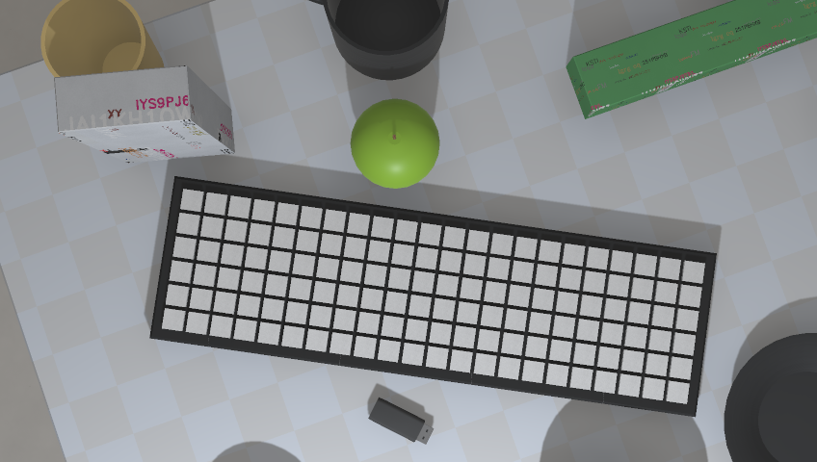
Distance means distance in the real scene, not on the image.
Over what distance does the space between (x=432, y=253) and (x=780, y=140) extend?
0.297 metres

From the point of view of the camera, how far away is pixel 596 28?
859 millimetres

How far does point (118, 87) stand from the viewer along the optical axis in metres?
0.683

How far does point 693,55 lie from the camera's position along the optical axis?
817 mm

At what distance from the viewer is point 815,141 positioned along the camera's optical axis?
85.4 cm

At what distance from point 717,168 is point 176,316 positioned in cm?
44.7

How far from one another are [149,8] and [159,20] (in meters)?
0.793

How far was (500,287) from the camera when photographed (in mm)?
831

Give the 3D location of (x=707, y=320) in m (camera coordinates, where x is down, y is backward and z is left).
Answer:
(0.071, -0.834, -0.236)

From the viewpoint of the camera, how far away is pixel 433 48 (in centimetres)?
81.6

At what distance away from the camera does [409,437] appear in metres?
0.834

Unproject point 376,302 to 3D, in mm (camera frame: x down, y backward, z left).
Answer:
(56, -831, 25)

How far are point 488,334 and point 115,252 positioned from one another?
306 millimetres

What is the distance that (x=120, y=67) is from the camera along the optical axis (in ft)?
2.802

